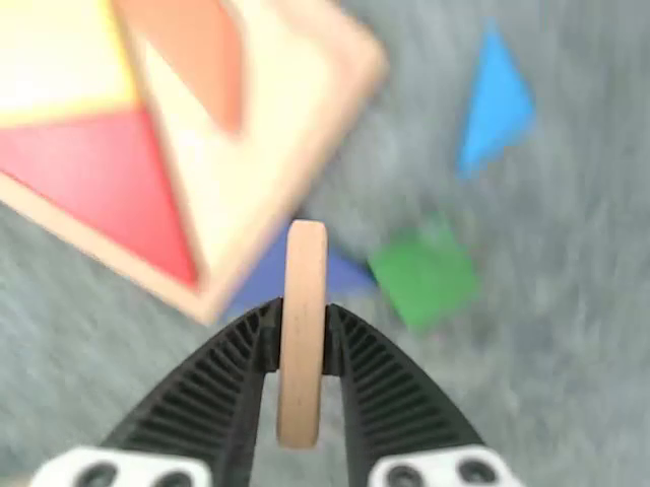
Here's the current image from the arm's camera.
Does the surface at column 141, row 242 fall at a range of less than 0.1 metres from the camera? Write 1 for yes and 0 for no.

0

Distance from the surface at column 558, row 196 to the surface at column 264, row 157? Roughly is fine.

0.12 metres

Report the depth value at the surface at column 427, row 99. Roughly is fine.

0.18 metres

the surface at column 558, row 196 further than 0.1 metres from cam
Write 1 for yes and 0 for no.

1

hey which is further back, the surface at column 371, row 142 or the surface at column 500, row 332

the surface at column 500, row 332

